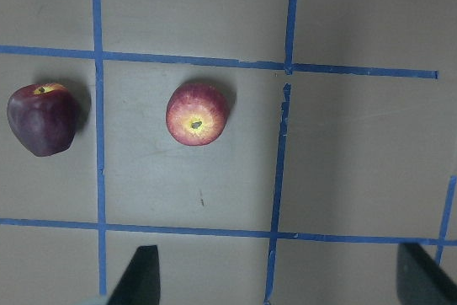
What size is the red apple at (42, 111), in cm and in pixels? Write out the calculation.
True size ≈ 8.5 cm
Edges: (42, 84), (42, 156)
Apparent size = 156 − 84 = 72 px
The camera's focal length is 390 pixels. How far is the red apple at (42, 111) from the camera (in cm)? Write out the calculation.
Depth = focal length × true size ÷ apparent size = 390 × 8.5 ÷ 72 = 46.0 cm
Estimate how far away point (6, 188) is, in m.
0.53
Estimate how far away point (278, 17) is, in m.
0.48
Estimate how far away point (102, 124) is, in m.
0.51
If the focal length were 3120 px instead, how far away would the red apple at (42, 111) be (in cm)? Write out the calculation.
Depth = focal length × true size ÷ apparent size = 3120 × 8.5 ÷ 72 = 368.3 cm
